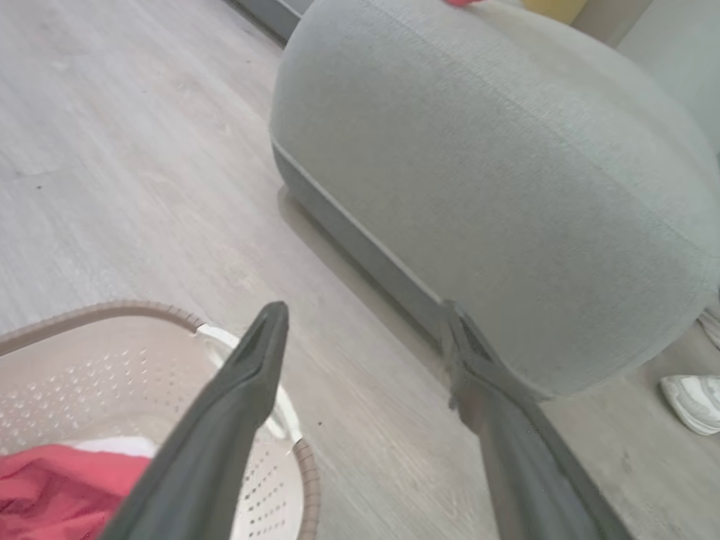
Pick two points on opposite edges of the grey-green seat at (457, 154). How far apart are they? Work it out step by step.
Actual size ~ 55.7 cm
Endpoints: (283, 53), (707, 301)
Size in pixels = sqrt((707 - 283)**2 + (301 - 53)**2) = 491 px
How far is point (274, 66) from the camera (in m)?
0.98
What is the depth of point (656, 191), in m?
0.34
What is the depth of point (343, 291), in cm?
58.2
